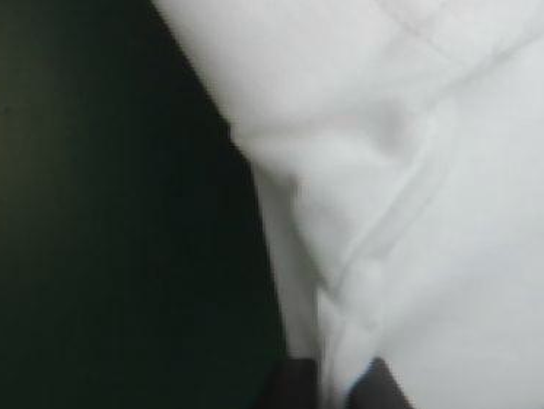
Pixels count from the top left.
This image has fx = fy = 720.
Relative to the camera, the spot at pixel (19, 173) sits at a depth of 6.4 inches.
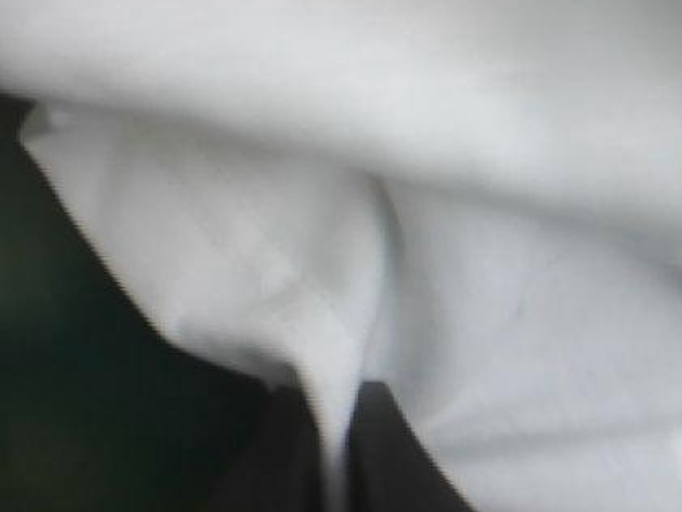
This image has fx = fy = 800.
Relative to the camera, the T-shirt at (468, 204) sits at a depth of 4.6 inches.
